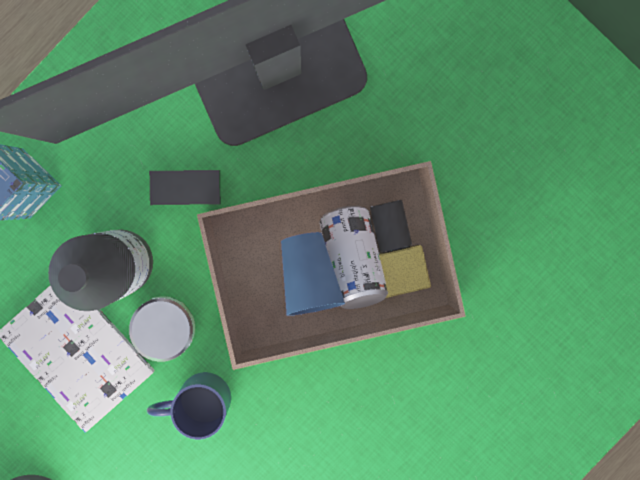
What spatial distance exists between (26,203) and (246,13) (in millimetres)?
491

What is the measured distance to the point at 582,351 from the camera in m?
1.50

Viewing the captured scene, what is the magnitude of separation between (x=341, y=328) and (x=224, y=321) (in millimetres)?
192

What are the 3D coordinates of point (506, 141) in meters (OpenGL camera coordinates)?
(0.254, 0.134, -1.485)

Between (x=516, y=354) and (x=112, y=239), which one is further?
(x=516, y=354)

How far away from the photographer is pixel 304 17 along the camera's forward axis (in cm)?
120.0

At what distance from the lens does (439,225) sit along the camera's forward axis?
138.4 cm

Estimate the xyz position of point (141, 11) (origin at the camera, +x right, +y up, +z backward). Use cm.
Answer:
(-24.1, 30.8, -147.3)

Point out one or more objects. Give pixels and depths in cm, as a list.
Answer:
- book [75, 357]: 146.9 cm
- cylinder [391, 226]: 144.0 cm

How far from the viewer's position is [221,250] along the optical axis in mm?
1483

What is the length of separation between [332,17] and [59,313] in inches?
21.42

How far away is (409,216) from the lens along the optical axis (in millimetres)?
1484

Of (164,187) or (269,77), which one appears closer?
(269,77)

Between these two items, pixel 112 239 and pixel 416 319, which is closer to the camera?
pixel 112 239

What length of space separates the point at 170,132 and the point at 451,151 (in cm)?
38.2

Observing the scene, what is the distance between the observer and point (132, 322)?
57.21 inches

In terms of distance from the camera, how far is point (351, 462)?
4.917 ft

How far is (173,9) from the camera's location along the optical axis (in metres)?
1.47
